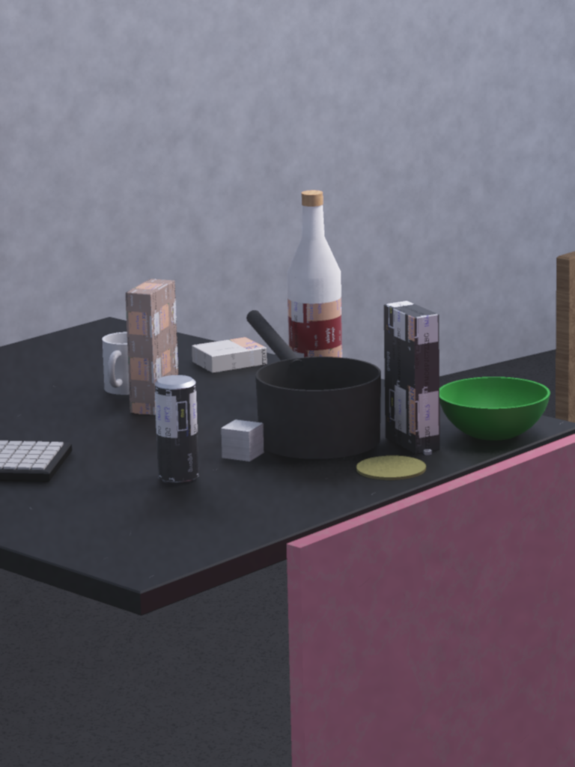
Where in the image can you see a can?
(177, 429)

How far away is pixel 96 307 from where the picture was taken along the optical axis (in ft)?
20.908

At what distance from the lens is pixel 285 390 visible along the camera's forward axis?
3.428 m

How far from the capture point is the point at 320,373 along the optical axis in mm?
3580

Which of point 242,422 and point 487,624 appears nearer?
point 487,624

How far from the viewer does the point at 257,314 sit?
145.60 inches

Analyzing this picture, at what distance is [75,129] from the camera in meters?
6.230

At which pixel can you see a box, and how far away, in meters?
[229, 354], 3.864 meters

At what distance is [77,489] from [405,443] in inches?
17.82

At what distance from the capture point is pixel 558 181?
7.207 meters

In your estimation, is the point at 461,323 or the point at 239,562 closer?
the point at 239,562

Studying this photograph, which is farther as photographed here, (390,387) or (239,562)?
(390,387)

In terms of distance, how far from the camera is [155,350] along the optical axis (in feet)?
11.930

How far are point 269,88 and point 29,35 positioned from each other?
0.722 metres

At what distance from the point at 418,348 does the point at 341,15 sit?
3.341m

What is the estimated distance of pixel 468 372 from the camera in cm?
712.4

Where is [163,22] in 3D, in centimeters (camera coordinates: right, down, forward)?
(-30.2, -87.9, 631.5)

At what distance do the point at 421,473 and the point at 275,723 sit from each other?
158.5 centimetres

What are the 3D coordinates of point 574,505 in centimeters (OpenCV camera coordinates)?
(34.6, 14.8, 312.3)
